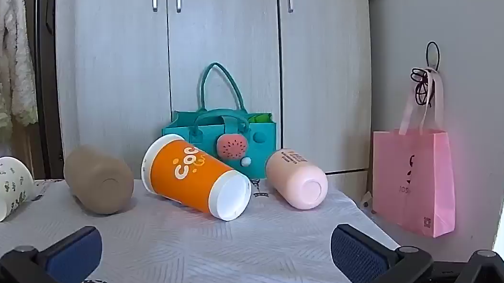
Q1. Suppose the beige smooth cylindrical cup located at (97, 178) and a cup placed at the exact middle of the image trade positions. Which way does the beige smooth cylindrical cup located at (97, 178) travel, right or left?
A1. right

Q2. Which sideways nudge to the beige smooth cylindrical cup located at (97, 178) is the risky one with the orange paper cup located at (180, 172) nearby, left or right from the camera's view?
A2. right

